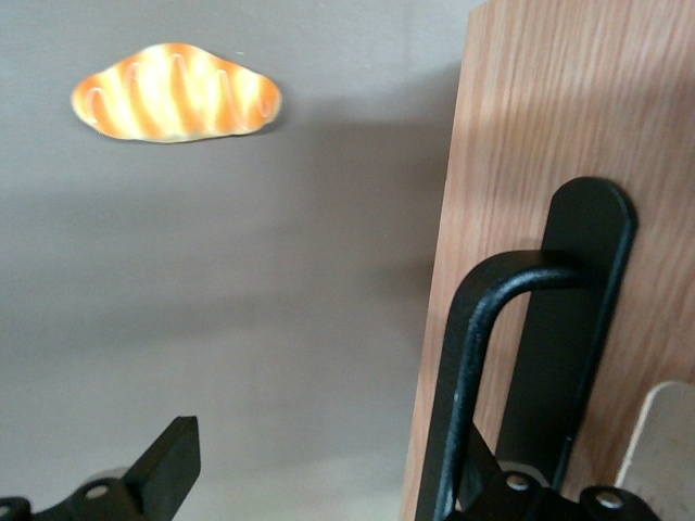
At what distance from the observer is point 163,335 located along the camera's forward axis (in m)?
0.366

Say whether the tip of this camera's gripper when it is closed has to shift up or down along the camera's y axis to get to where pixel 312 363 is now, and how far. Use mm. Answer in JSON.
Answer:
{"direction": "down", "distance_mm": 40}

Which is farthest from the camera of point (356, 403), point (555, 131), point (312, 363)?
point (356, 403)

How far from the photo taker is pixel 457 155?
189mm

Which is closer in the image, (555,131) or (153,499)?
(153,499)

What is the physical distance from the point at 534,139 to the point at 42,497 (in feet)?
1.659

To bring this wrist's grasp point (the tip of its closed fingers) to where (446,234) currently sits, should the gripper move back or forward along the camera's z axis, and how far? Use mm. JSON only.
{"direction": "forward", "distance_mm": 34}

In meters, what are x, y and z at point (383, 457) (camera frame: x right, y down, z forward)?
(0.036, 0.210, 0.463)

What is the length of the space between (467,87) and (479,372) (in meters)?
0.127

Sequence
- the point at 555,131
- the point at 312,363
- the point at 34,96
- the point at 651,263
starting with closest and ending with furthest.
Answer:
the point at 651,263
the point at 555,131
the point at 34,96
the point at 312,363

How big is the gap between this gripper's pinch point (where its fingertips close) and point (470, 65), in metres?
0.155

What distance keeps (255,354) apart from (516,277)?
316 mm

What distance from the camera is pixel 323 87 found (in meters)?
0.326

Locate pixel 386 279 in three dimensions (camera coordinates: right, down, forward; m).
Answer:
(0.033, 0.012, 0.391)

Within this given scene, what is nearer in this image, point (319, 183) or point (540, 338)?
point (540, 338)

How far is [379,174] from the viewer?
0.358m

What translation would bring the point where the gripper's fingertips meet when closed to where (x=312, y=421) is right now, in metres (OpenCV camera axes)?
(-0.027, 0.105, 0.264)

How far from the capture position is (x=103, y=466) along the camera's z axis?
0.398 metres

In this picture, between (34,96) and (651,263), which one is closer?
(651,263)

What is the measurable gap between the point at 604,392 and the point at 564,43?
0.347 feet

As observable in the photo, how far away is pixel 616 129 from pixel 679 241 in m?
0.035

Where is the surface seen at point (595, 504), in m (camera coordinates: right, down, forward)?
(0.055, 0.053, 0.094)

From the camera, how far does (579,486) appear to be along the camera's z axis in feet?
0.414

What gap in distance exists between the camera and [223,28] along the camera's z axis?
0.986 ft

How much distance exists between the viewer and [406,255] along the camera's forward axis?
1.270 feet

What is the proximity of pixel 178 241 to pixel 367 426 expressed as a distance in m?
0.266

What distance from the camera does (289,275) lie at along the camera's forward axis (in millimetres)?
371
